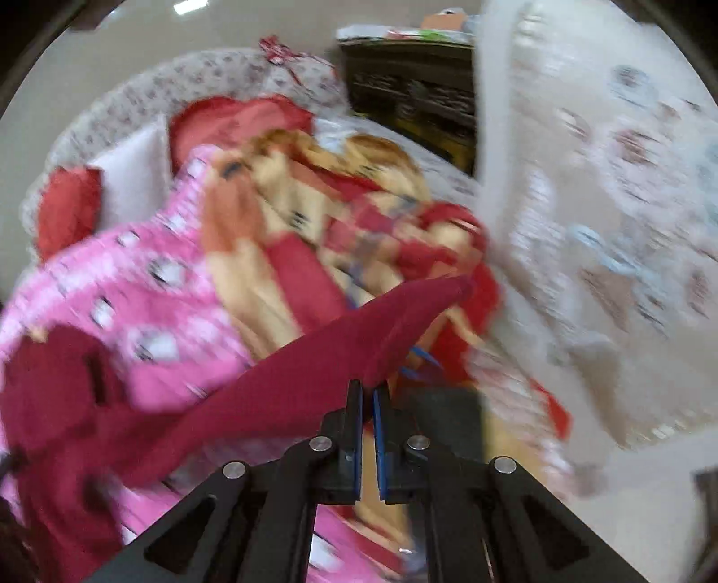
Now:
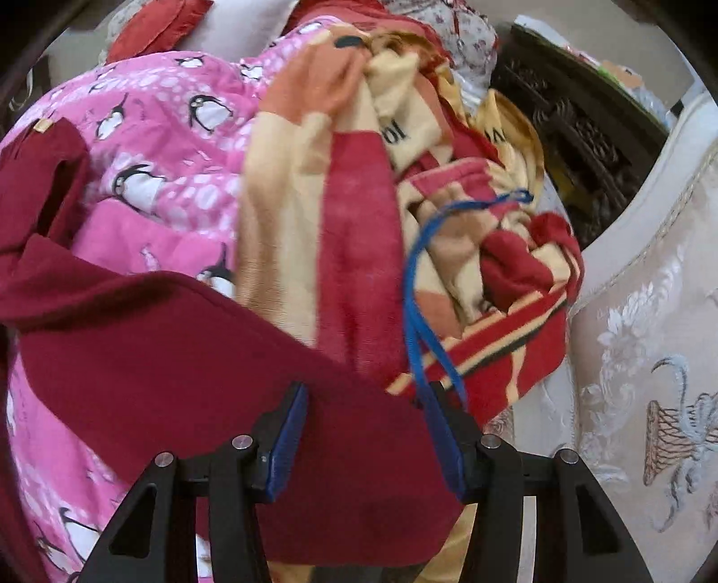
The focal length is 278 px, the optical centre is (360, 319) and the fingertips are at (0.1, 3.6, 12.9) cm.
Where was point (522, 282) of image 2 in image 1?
[433, 267]
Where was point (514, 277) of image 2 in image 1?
[426, 268]
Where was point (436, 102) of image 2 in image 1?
[314, 177]
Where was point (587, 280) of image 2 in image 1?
[488, 225]
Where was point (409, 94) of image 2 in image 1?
[293, 185]
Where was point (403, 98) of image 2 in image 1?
[291, 190]
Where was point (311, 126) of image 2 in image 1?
[244, 249]
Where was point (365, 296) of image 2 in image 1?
[338, 337]
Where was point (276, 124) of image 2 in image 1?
[222, 259]
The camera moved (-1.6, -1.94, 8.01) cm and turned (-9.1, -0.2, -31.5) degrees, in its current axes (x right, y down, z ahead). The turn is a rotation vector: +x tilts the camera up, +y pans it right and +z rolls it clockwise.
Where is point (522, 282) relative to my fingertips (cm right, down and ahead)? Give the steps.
Match in image 1: (433, 267)
Lens distortion: too large to triangulate
Depth ≈ 16.5 cm
Right of the camera ≈ 11.0 cm
Down from the camera ≈ -2.5 cm
From the fingertips = (right, down, depth) − fingertips = (11.0, -2.5, 16.5) − (0.1, 3.6, 12.9) = (10.9, -6.1, 3.6) cm
Between the fingers? no
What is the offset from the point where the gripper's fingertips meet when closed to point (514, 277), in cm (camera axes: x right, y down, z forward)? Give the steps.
Match in image 1: (426, 268)
Lens distortion: too large to triangulate
Depth ≈ 16.6 cm
Right of the camera ≈ 10.4 cm
Down from the camera ≈ -2.8 cm
From the fingertips = (right, down, depth) − fingertips = (10.4, -2.8, 16.6) − (0.1, 3.6, 12.9) = (10.3, -6.4, 3.7) cm
Between the fingers? no
